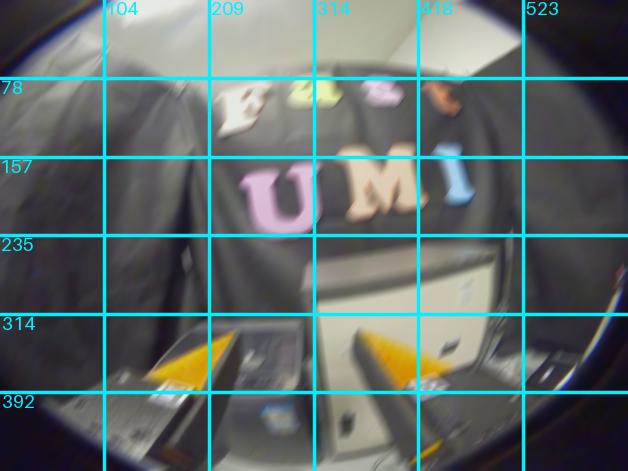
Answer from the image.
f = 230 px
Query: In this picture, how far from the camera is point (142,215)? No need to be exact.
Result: 551 mm
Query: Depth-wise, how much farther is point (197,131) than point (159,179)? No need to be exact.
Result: 97 mm
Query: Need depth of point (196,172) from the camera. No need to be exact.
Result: 733 mm
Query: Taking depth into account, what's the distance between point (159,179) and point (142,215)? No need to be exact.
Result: 164 mm
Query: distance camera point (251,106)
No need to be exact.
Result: 707 mm
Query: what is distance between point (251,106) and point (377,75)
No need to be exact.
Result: 568 mm
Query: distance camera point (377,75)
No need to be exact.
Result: 729 mm
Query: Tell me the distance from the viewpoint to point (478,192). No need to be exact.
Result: 730 mm
